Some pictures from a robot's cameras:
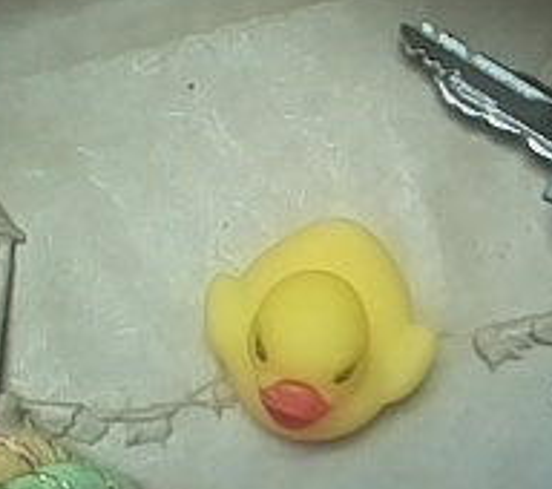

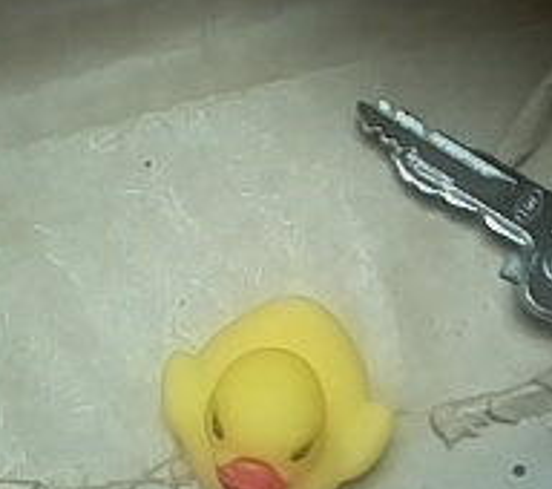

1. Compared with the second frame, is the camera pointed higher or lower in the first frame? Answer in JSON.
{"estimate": "lower"}
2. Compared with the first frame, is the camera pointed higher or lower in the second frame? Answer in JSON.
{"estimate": "higher"}
